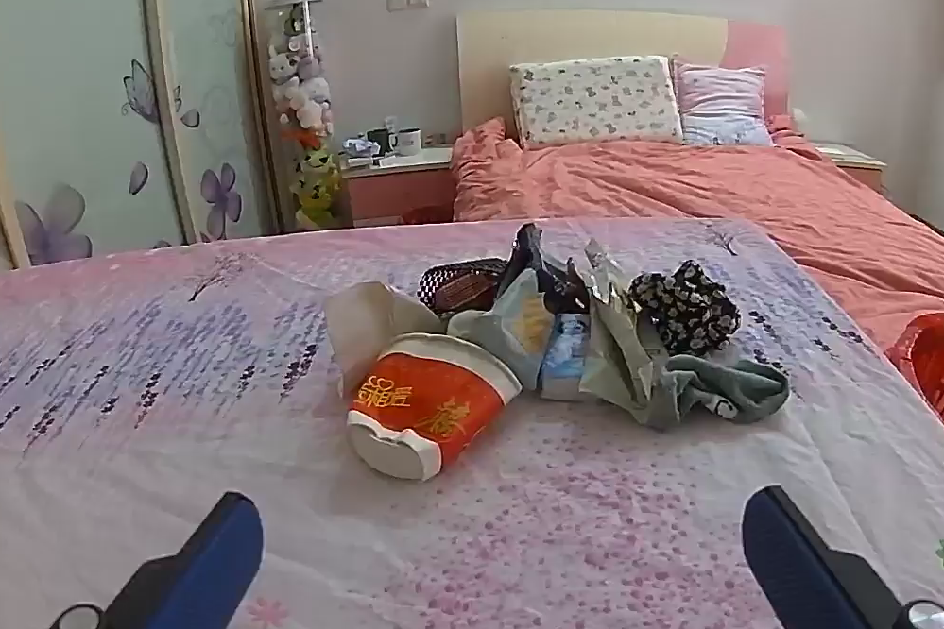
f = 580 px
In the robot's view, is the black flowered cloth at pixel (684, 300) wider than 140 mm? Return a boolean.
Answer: False
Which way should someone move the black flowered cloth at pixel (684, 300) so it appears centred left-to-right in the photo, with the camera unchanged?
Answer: left
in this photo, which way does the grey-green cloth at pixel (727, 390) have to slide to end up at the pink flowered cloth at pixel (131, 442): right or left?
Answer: left
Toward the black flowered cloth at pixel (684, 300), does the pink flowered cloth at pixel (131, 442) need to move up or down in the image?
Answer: up
